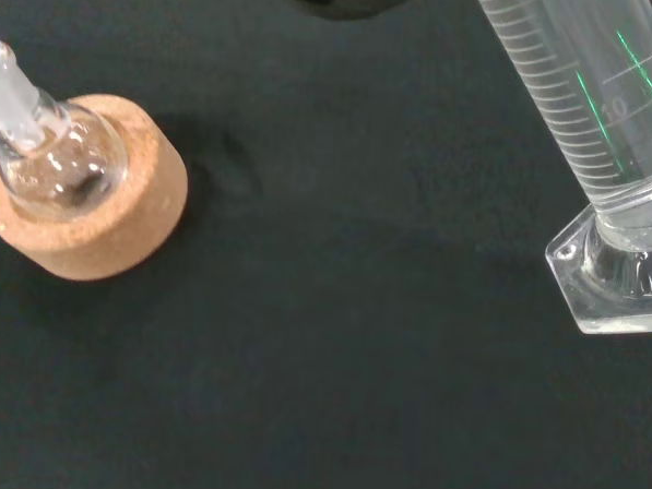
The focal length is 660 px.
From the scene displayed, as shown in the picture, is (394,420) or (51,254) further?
(51,254)

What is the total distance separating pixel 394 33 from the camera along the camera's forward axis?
1.044 ft

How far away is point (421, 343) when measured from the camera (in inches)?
9.74

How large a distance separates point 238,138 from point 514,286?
0.14 meters

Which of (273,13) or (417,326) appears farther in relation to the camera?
(273,13)

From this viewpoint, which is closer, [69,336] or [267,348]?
[267,348]

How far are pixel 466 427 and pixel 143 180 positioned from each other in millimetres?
159

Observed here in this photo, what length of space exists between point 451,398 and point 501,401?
0.02 meters

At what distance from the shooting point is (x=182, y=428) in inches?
9.97

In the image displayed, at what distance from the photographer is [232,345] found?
0.26 meters

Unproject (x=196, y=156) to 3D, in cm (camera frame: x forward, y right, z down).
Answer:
(31.1, -6.0, -4.1)

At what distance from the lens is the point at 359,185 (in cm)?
28.4

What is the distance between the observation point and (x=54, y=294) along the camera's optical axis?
0.29 metres

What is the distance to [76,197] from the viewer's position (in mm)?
270

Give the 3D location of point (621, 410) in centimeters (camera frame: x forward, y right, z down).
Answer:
(22.2, 9.8, 5.5)

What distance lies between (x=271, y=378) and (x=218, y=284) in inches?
1.88

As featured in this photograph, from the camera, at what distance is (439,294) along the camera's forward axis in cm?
25.4

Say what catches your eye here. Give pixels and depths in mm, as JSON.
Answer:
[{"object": "cork", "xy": [103, 216], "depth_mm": 272}]
